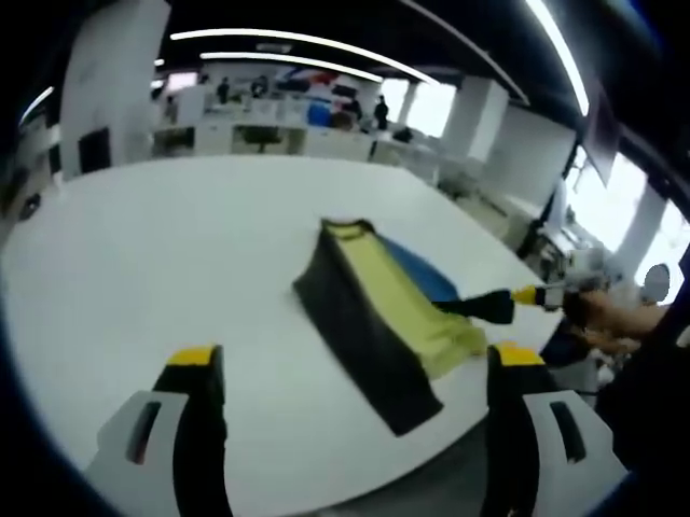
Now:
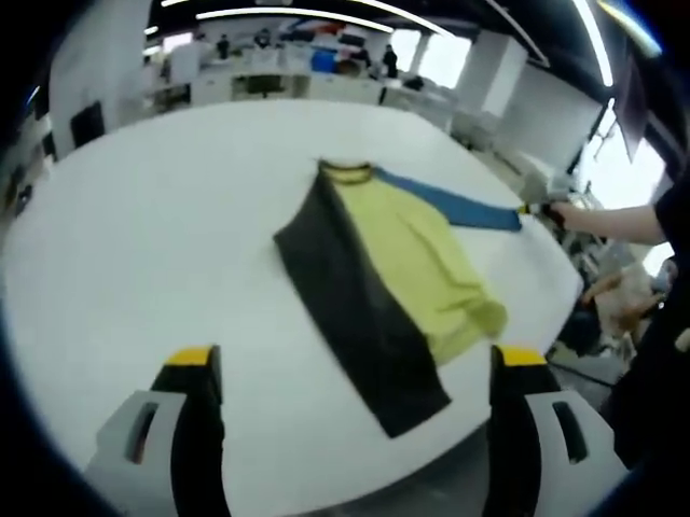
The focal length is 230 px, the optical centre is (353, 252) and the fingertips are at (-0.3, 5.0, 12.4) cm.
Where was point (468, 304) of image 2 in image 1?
[452, 332]
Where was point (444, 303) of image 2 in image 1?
[432, 331]
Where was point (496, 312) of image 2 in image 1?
[477, 338]
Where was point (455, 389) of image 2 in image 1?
[446, 397]
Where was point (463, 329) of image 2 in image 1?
[449, 351]
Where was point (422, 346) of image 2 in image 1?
[415, 363]
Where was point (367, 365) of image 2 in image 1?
[372, 377]
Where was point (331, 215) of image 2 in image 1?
[336, 265]
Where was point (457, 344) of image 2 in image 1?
[445, 363]
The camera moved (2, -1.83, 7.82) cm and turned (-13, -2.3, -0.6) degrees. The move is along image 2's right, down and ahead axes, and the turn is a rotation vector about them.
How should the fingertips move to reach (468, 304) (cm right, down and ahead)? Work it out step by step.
Same point in image 1: (452, 332)
Lens distortion: too large to triangulate
Depth by eye ~ 29.4 cm
Right of the camera ~ 16.4 cm
Down from the camera ~ 7.5 cm
Offset = (right, down, depth) - fingertips = (16.4, 7.5, 29.4) - (-0.3, 5.0, 12.4) = (16.7, 2.5, 17.0) cm
Would the fingertips close on that exact spot? no
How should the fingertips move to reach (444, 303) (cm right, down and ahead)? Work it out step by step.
Same point in image 1: (432, 331)
Lens distortion: too large to triangulate
Depth by eye ~ 29.9 cm
Right of the camera ~ 12.7 cm
Down from the camera ~ 7.2 cm
Offset = (right, down, depth) - fingertips = (12.7, 7.2, 29.9) - (-0.3, 5.0, 12.4) = (13.0, 2.2, 17.5) cm
Would the fingertips close on that exact spot? no
